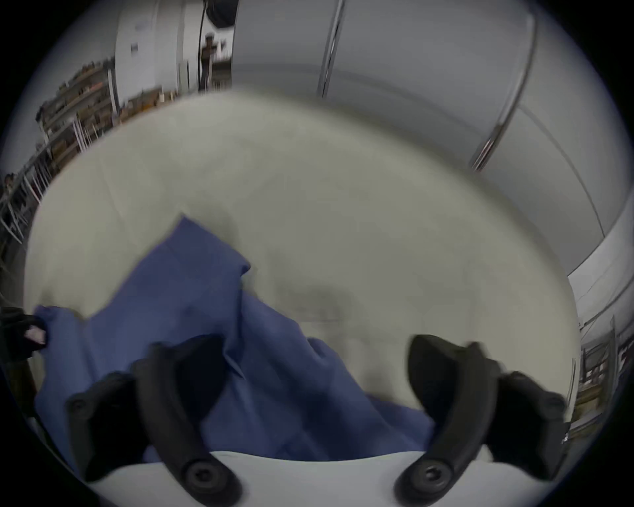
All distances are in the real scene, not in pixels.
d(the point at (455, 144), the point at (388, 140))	18.1 centimeters
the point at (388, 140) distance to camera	17.0 centimeters
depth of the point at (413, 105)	26.4 centimeters
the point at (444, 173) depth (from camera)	16.2 centimeters
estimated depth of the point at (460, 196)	14.8 centimeters
